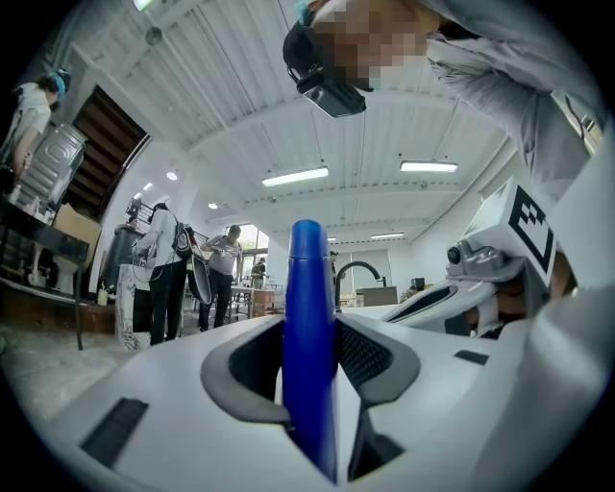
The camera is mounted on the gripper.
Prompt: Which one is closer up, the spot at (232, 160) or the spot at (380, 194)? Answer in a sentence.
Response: The spot at (232, 160) and the spot at (380, 194) differ in depth, and the closer of them is the spot at (232, 160).

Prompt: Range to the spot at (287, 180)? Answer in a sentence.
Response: From the look of it, the spot at (287, 180) is 2.36 m from the camera.

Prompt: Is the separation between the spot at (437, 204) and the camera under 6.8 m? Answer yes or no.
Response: Yes

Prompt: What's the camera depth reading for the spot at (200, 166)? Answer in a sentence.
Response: From where the picture was taken, the spot at (200, 166) is about 2.06 m away.

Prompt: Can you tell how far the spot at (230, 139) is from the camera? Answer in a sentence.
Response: Relative to the camera, the spot at (230, 139) sits at a depth of 1.83 m.

